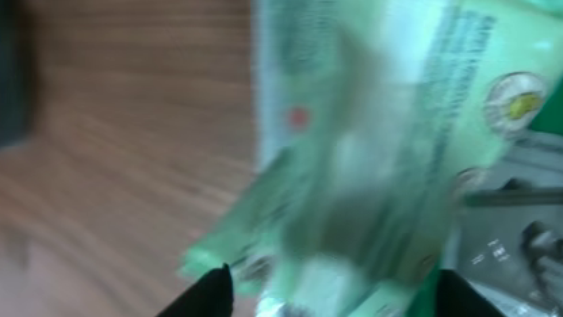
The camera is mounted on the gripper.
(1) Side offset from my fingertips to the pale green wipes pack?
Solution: Right by 1.7 cm
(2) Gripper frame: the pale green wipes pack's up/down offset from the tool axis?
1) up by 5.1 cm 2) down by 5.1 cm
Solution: 1
